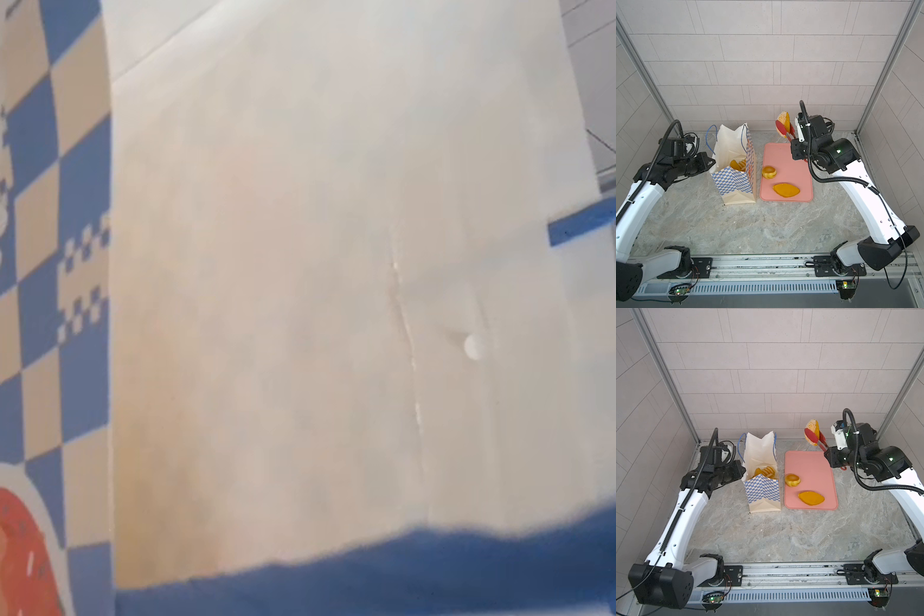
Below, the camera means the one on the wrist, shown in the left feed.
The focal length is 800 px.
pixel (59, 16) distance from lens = 10.1 cm
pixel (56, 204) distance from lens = 9.8 cm
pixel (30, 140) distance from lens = 10.4 cm
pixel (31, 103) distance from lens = 10.5 cm
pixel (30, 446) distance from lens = 9.6 cm
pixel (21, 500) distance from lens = 9.5 cm
